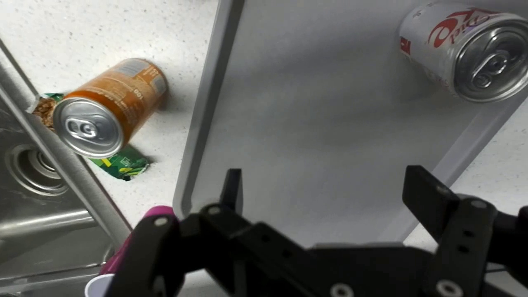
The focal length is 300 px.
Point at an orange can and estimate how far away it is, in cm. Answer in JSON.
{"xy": [120, 101], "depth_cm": 23.4}
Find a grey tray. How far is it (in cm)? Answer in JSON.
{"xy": [305, 120], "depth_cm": 33.6}
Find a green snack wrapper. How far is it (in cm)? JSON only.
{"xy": [126, 163], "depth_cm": 34.2}
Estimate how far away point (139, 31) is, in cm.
29.5
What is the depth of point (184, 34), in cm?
29.3
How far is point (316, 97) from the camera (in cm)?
32.2
